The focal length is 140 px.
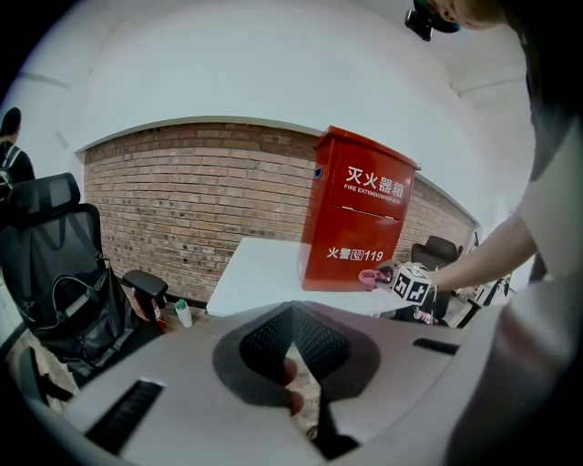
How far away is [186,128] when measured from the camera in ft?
2.055

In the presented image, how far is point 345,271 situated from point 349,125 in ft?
2.566

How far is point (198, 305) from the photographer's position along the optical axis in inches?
41.43

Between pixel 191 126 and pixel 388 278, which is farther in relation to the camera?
pixel 191 126

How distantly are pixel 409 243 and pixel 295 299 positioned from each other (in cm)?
134.2

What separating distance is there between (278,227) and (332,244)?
53.6 cm

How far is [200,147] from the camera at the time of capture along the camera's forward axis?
0.686 m

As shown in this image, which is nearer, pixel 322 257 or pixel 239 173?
pixel 322 257

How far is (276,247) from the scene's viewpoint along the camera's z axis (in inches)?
32.39

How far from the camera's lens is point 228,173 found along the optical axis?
76.2 centimetres

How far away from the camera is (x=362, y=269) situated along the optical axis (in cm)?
46.0

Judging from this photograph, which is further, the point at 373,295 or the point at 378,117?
the point at 378,117

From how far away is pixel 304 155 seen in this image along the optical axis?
30.74 inches

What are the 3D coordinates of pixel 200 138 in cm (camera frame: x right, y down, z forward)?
(-56.0, -59.6, 66.8)

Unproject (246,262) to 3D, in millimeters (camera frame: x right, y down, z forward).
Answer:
(-201, 131, 604)

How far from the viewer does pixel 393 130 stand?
2.121ft

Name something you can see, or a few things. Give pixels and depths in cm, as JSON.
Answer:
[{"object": "box", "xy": [360, 213], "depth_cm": 39.6}, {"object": "cloth", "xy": [370, 278], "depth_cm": 41.0}]

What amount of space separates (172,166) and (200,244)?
575mm
